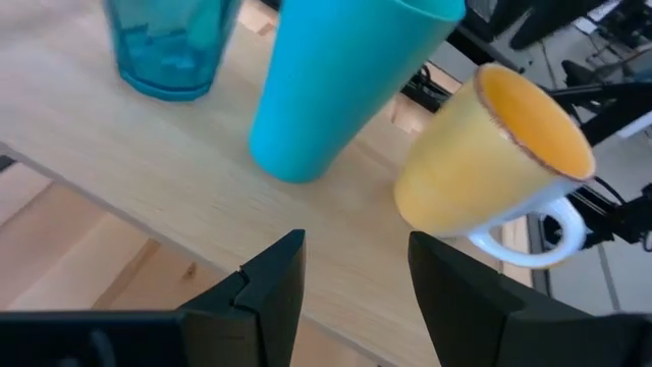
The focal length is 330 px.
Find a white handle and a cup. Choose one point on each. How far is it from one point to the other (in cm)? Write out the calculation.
White handle: pixel (557, 208), depth ≈ 18.7 cm
Cup: pixel (501, 158), depth ≈ 16.8 cm
Offset in the image plane ≈ 5.0 cm
Depth offset = 18.7 - 16.8 = 1.9 cm
Straight-line distance = √(offset in the image plane² + depth offset²) = √(5.0² + 1.9²) = 5.3 cm
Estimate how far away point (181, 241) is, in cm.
17.2
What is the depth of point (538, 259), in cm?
19.8
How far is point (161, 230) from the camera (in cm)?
17.0
